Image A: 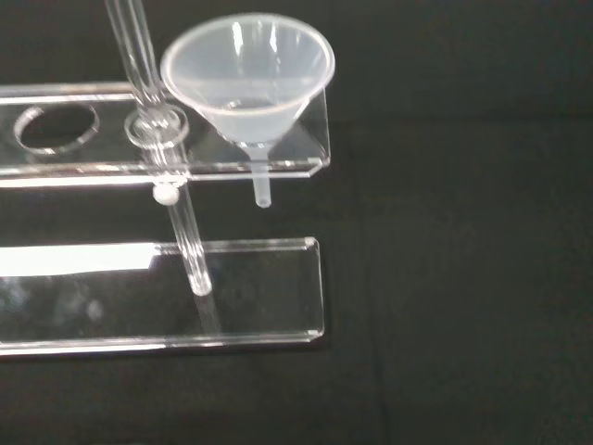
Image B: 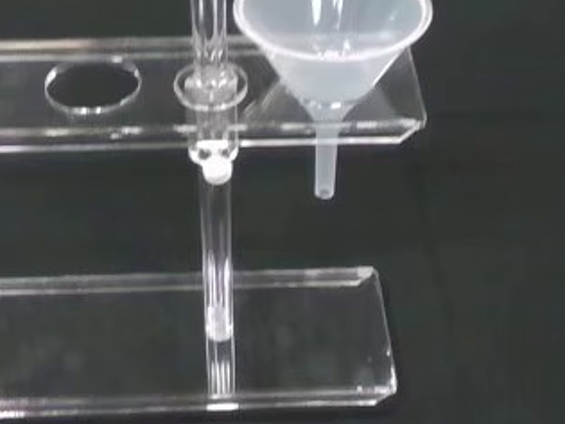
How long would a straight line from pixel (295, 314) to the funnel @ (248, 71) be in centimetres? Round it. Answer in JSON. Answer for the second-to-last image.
{"result_cm": 21}

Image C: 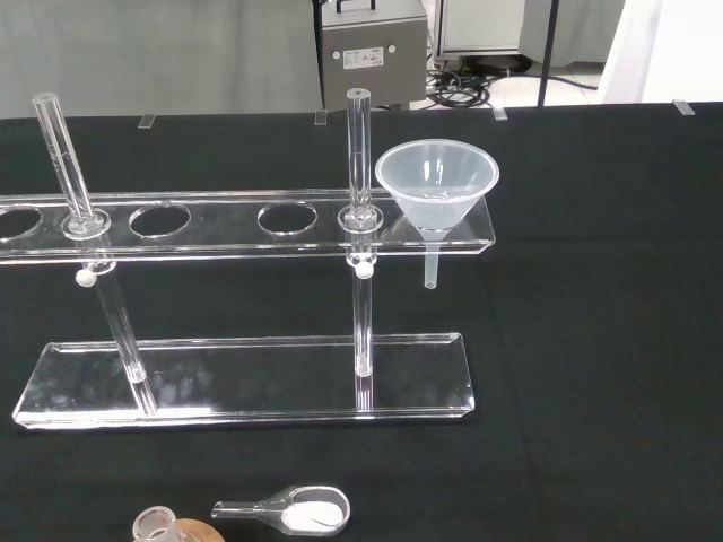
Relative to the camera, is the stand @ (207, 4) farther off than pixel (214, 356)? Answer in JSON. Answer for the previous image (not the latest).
{"result": false}

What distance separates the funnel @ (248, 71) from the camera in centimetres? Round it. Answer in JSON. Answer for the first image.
{"result_cm": 33}

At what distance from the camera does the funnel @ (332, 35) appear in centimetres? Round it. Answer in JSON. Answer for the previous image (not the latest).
{"result_cm": 53}

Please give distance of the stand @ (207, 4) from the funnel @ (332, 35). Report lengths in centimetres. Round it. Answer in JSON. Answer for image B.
{"result_cm": 7}

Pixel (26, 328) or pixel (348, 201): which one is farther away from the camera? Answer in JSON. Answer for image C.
{"result": "pixel (26, 328)"}

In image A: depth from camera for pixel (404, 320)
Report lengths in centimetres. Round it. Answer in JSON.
{"result_cm": 45}

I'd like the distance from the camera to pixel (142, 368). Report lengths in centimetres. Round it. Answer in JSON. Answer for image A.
{"result_cm": 43}

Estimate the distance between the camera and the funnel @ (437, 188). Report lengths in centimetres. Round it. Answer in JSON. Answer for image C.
{"result_cm": 54}

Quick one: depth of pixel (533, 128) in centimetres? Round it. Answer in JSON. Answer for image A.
{"result_cm": 60}

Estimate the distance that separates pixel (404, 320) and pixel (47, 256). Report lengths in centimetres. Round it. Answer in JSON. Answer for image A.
{"result_cm": 31}

